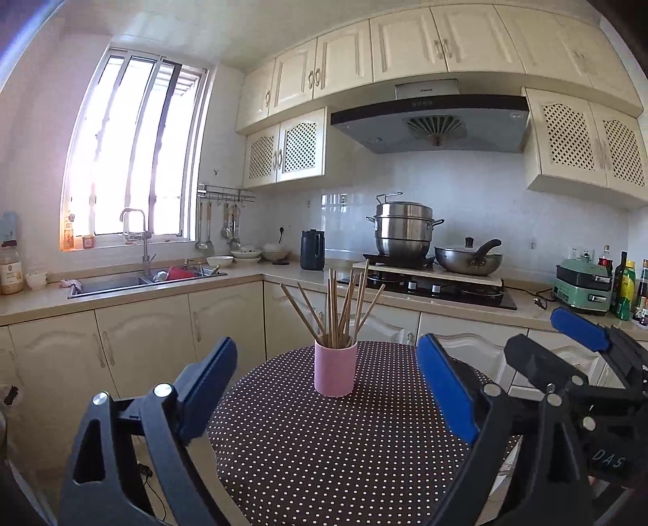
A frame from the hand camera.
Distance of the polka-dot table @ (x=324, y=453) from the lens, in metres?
0.294 metres.
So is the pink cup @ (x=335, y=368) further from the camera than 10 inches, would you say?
Yes.
